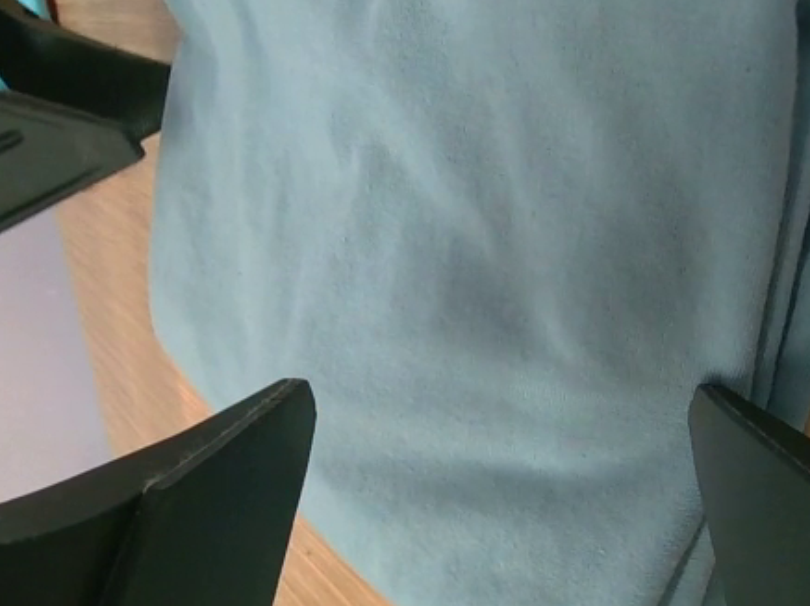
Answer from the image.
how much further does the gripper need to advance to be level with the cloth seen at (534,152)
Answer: 1.3 in
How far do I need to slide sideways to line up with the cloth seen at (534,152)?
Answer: 0.3 in to the right
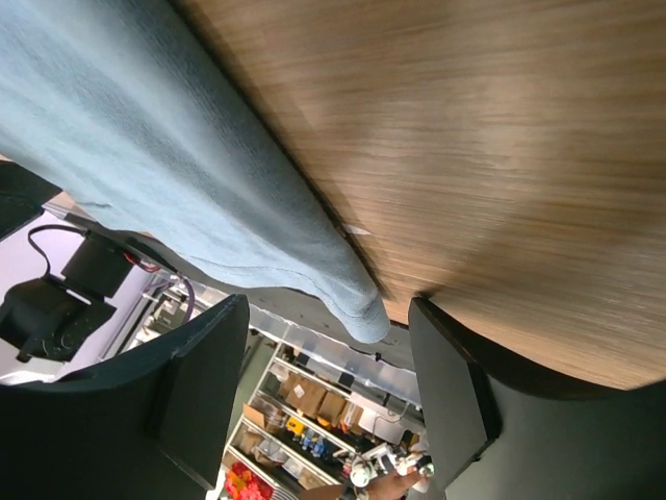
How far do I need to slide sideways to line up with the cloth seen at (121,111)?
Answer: 1.8 in to the left
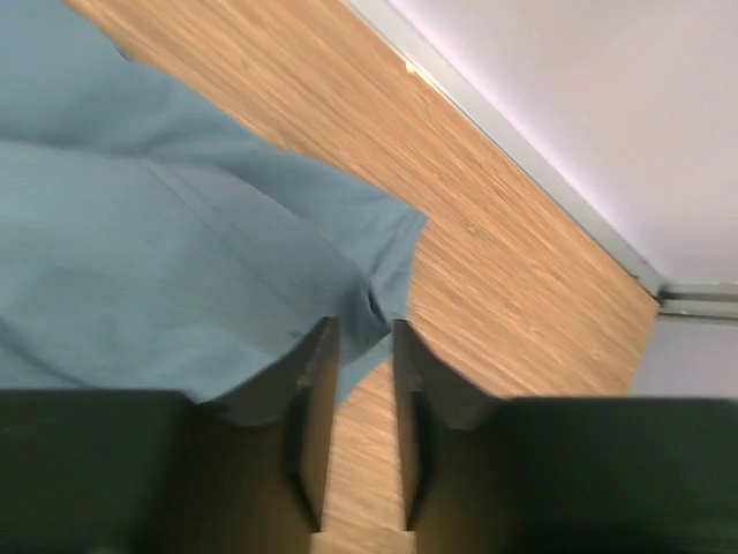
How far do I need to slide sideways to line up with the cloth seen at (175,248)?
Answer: 3.8 in to the left
